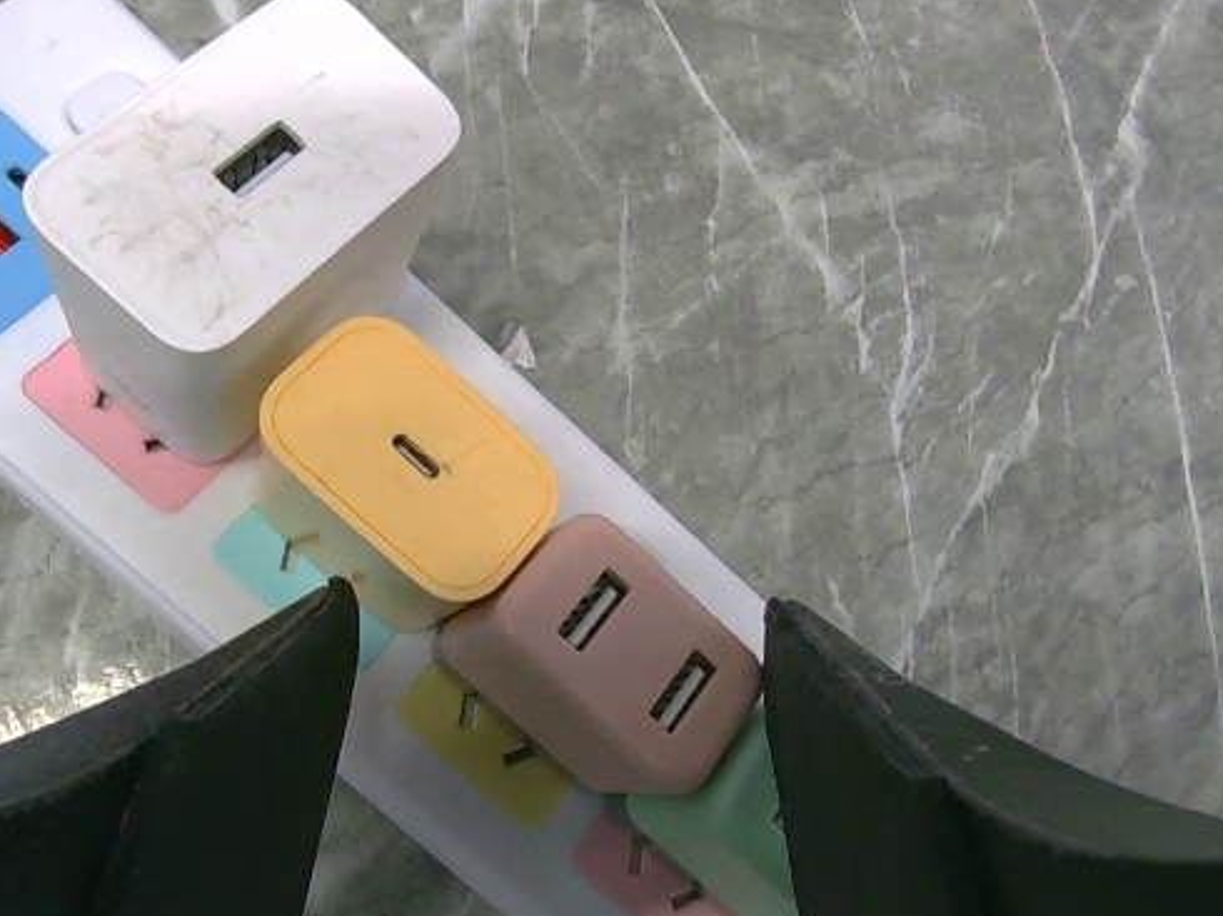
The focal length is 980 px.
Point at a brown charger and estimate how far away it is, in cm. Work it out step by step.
Location: (600, 682)
Edge pixels: (512, 579), (720, 757)
Size in the image = √((720 - 512)² + (757 - 579)²) = 274 px
Real size ≈ 4.0 cm
Distance from the camera = focal length × real size / size in the image = 980 × 4.0 / 274 = 14.3 cm
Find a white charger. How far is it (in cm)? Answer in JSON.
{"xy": [238, 205], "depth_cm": 12.5}
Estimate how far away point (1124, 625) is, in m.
0.27
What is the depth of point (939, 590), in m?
0.25
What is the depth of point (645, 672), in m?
0.14
